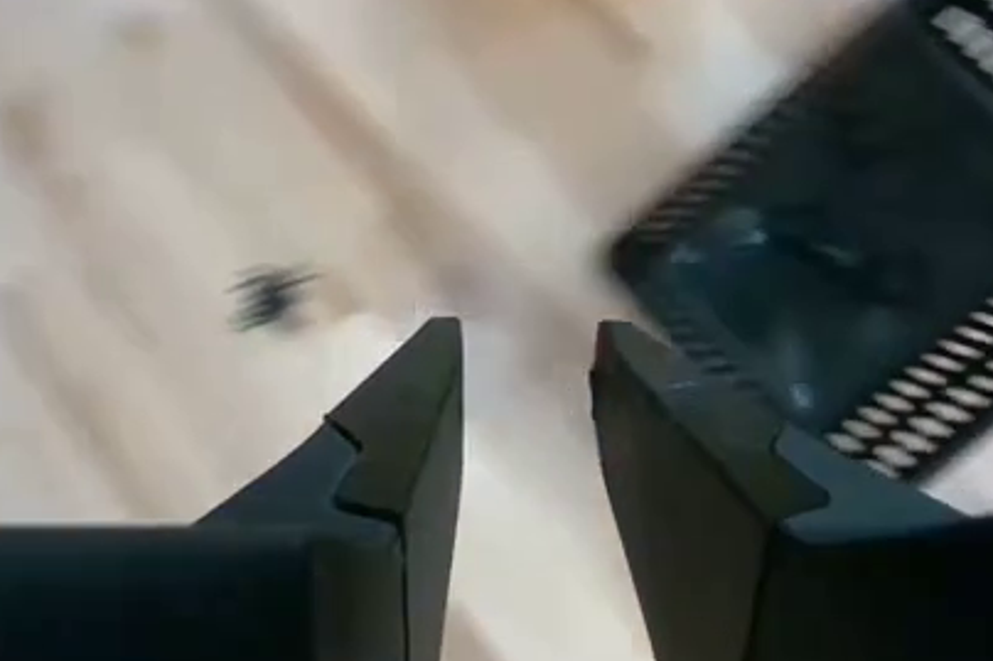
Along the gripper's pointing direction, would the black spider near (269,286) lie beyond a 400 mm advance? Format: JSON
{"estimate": false}
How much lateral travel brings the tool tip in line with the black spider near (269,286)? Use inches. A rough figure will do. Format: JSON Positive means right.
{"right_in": -4}
